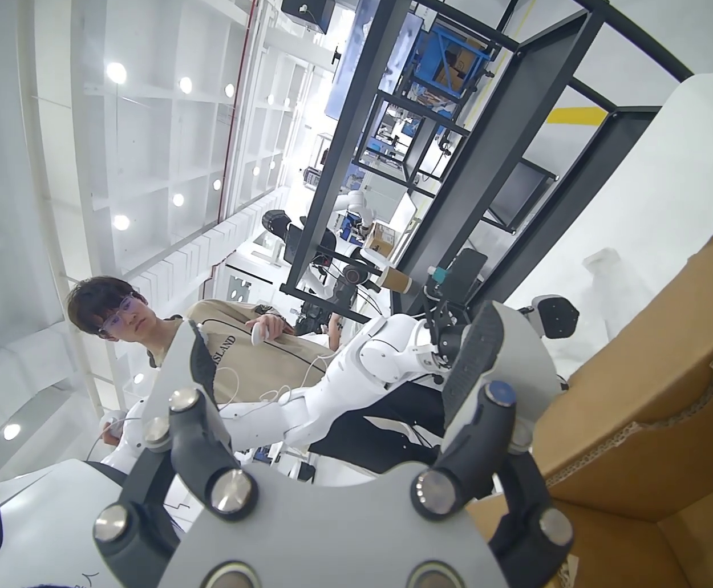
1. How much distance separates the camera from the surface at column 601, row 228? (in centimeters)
41.4 centimeters, roughly.
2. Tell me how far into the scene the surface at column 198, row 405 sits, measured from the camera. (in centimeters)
Its depth is about 7.1 centimeters.
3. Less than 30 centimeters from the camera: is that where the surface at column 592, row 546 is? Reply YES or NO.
YES.
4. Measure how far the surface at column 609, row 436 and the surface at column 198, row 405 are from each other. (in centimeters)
~22.7 centimeters
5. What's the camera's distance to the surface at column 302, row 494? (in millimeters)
Approximately 58 millimeters.
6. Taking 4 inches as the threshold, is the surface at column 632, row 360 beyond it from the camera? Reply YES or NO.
YES.
